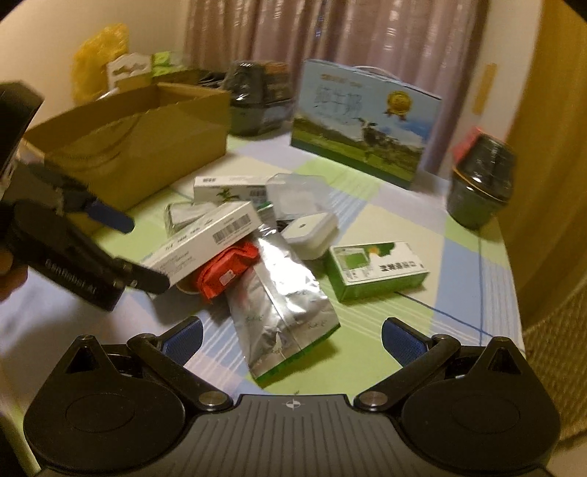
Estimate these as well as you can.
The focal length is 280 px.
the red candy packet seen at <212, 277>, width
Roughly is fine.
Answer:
About 25 mm.
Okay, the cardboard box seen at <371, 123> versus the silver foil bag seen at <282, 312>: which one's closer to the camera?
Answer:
The silver foil bag.
